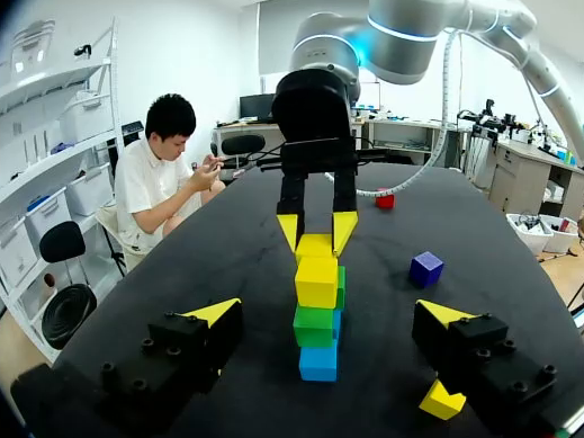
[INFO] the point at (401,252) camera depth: 13 in
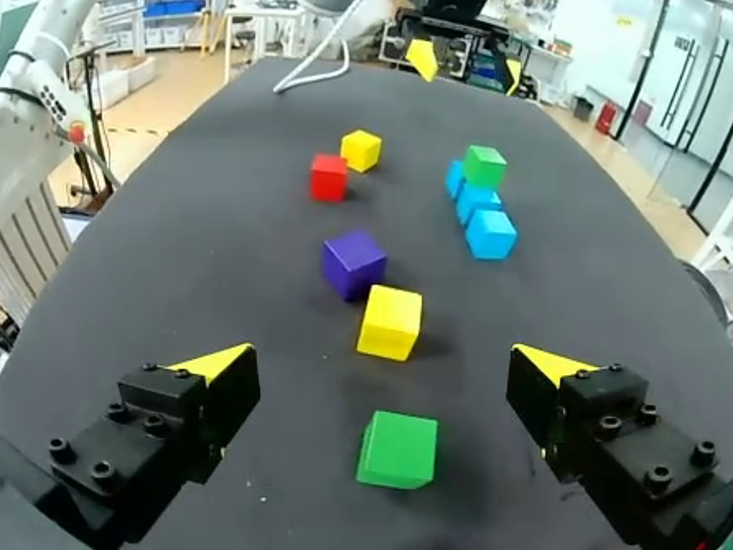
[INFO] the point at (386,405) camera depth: 7 in
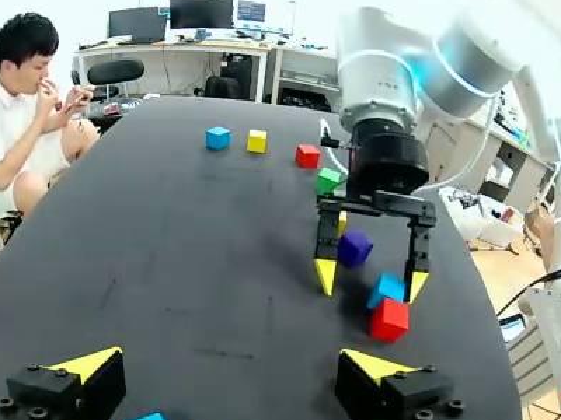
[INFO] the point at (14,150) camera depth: 26 in
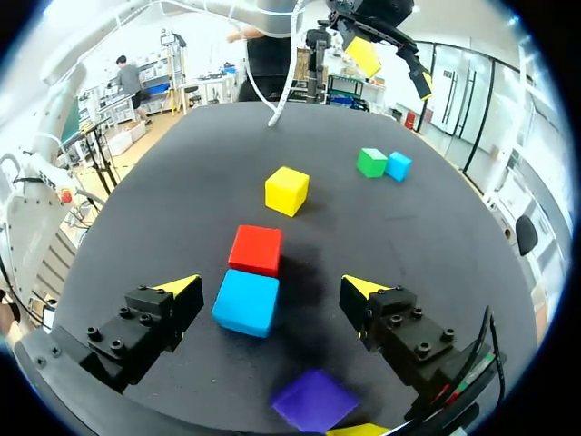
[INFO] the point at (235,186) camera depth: 8 in
